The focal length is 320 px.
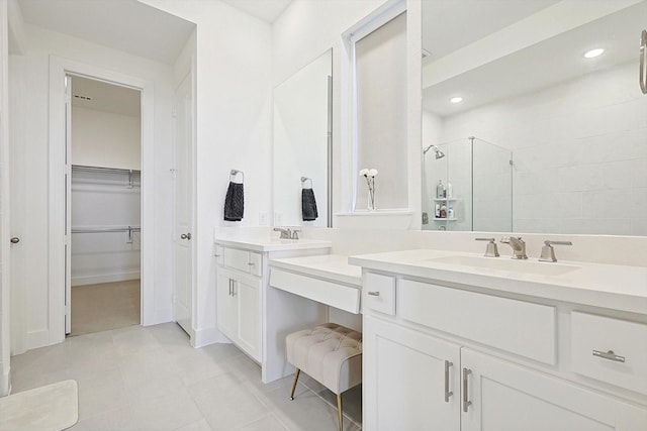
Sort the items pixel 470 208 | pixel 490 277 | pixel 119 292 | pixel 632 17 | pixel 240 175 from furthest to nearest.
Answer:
pixel 119 292
pixel 240 175
pixel 470 208
pixel 632 17
pixel 490 277

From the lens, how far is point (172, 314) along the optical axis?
10.7 ft

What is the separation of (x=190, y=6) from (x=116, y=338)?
2896 mm

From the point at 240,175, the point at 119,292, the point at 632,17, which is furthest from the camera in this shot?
the point at 119,292

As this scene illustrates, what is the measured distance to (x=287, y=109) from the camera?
2812mm

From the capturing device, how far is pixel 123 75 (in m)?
3.07

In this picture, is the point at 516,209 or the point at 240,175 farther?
the point at 240,175

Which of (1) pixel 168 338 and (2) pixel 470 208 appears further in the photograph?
(1) pixel 168 338

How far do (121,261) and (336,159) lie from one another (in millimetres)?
4677

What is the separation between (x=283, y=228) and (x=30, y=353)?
220 centimetres

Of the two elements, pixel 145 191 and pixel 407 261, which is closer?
pixel 407 261

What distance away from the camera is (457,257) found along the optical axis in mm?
1416

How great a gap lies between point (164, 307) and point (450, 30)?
11.1ft

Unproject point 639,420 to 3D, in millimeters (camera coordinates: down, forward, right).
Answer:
(441, 682, 679)

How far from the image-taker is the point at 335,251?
2279 millimetres

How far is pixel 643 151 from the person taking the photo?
1095 millimetres

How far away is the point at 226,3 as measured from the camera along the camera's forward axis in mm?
2766

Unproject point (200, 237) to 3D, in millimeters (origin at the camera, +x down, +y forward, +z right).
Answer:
(184, 2629, -1018)

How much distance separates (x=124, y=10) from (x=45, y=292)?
7.87ft

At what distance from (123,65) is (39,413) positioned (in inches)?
114

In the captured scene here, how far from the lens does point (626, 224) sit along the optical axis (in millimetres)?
1119

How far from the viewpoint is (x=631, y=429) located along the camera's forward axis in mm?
693

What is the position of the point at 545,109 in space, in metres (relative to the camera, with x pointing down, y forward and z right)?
(-0.44, 1.33, 0.93)
